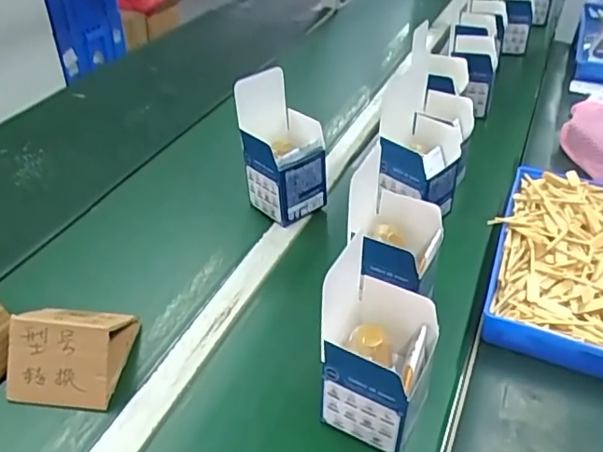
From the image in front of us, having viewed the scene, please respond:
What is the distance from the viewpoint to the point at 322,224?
79.8cm

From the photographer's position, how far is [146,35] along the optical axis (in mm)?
2725

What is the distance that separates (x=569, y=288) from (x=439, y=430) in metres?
0.234

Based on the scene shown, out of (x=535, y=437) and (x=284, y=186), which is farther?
(x=284, y=186)

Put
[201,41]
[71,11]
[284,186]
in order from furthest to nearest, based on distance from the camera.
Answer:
[71,11] → [201,41] → [284,186]

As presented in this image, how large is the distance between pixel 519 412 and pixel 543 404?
3.0 centimetres

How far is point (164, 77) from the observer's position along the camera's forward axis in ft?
3.640

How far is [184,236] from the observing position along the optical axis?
1010 millimetres

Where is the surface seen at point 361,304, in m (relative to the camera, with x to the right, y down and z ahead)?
(0.057, 0.074, 0.527)

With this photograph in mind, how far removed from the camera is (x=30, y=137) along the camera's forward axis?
91.8 centimetres

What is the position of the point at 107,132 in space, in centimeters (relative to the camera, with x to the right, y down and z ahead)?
(-34.9, -16.9, 100.8)

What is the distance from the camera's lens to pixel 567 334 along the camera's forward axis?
1.865 ft

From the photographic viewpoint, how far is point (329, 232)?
80.1 centimetres

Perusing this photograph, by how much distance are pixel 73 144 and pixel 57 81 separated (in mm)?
1453

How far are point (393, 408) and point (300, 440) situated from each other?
10.8 centimetres

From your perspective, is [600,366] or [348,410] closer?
[348,410]

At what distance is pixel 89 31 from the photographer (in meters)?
2.312

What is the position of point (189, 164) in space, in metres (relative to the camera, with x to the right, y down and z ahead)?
(-0.203, -0.110, 1.012)

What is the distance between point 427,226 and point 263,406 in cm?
25.8

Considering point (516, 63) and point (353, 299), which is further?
point (516, 63)

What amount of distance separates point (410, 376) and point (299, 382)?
14.4cm

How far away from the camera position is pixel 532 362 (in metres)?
0.593

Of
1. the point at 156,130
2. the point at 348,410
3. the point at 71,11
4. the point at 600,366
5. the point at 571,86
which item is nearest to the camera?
the point at 348,410
